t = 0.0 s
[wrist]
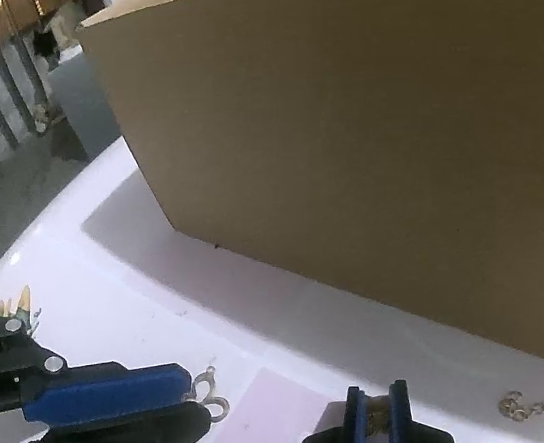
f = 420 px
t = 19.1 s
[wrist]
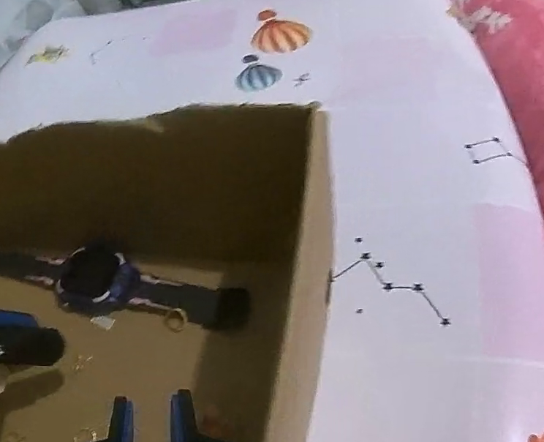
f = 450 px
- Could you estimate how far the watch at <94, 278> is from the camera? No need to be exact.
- 252 mm
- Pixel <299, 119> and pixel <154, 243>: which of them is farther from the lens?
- pixel <154, 243>
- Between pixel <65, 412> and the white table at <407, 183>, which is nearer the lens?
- pixel <65, 412>
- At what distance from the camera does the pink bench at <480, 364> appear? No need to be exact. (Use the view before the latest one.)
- 119 mm
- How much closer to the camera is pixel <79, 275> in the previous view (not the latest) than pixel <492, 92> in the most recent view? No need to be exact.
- 105 mm
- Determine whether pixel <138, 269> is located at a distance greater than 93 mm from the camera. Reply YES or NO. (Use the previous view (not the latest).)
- YES
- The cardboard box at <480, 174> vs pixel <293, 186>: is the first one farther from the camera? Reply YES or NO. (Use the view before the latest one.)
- NO
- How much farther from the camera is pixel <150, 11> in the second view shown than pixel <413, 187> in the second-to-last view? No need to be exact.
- 425 mm
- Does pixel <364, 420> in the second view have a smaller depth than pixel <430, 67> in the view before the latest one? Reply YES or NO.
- NO
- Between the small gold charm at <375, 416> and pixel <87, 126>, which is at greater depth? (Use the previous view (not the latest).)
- pixel <87, 126>
